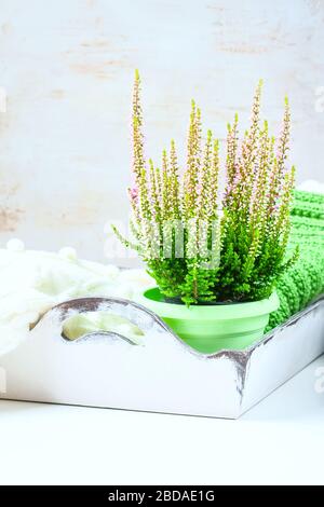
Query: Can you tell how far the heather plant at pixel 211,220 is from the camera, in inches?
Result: 47.9 inches or so.
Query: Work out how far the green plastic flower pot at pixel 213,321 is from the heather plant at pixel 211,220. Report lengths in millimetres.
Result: Close to 110 millimetres.
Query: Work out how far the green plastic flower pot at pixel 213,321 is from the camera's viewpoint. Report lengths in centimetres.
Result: 121.7 centimetres or so.
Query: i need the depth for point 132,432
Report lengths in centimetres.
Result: Estimated at 114.9 centimetres.
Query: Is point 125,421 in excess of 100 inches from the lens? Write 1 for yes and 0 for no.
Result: 0
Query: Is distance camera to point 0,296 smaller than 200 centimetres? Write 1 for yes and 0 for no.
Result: 1
